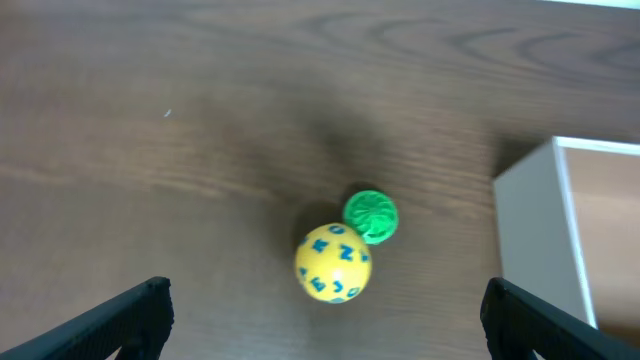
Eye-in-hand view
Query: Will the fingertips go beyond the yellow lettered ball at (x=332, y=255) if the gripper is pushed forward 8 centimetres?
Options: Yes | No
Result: No
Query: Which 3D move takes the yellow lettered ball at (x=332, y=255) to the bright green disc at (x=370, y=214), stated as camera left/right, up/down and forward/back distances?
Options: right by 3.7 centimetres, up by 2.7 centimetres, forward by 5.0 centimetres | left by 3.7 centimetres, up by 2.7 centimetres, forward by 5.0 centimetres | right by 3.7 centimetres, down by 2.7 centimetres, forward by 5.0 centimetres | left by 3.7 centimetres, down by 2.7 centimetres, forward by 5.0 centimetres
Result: right by 3.7 centimetres, up by 2.7 centimetres, forward by 5.0 centimetres
